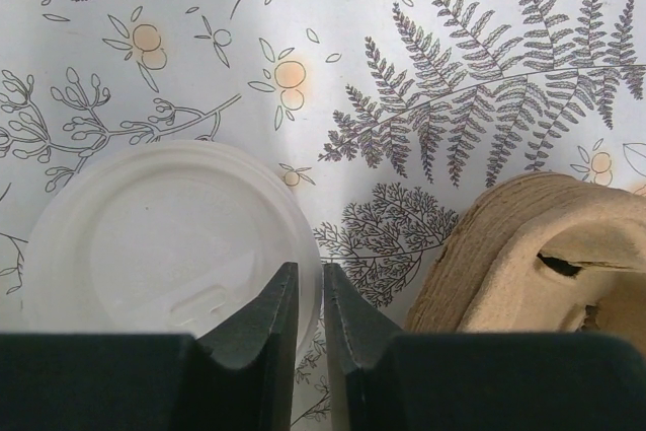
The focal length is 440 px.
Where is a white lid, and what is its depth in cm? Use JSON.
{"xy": [166, 236], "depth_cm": 18.0}
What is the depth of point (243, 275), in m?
0.186
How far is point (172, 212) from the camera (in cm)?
17.9
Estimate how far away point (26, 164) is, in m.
0.174
